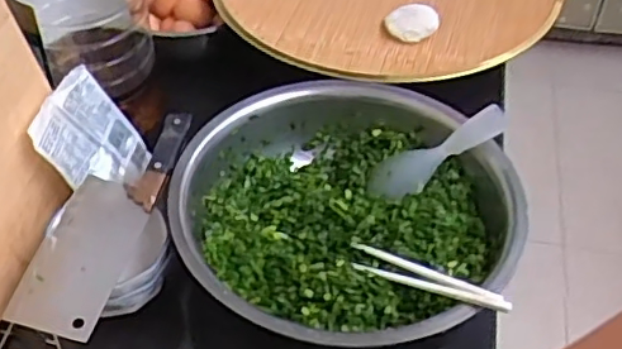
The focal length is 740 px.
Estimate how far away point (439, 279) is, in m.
0.680
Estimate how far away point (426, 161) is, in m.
0.797
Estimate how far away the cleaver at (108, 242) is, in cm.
75.5
